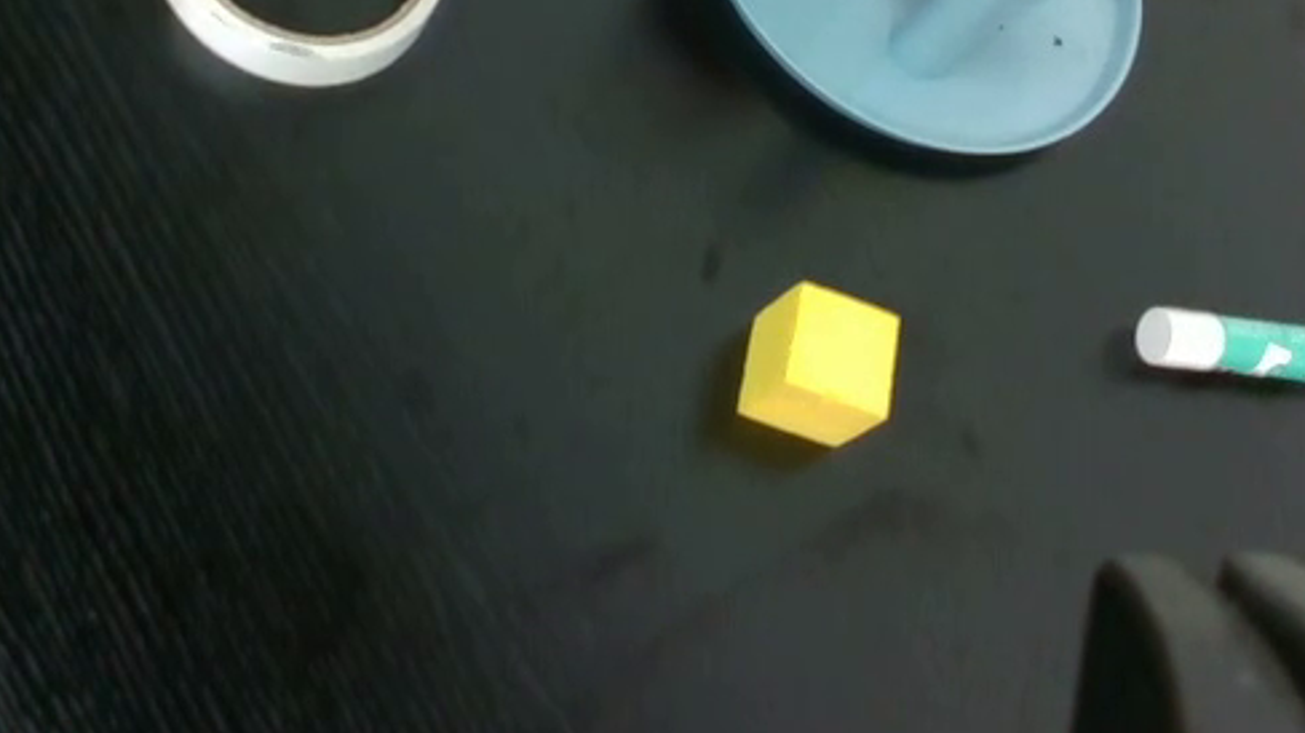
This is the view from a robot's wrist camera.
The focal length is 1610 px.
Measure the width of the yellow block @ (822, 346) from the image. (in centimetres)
Something like 4.6 cm.

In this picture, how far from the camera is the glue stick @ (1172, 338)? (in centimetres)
Around 53.8 cm.

